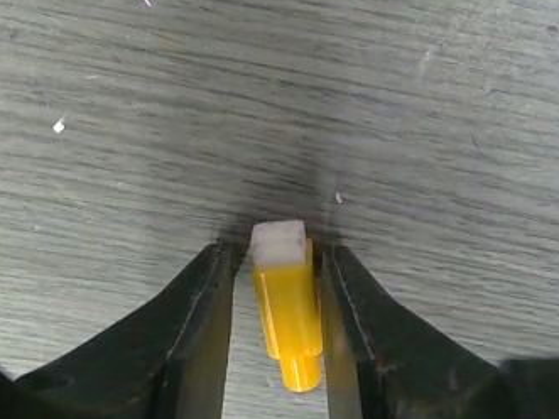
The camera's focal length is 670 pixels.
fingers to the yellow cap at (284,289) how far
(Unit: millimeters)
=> ~12 mm
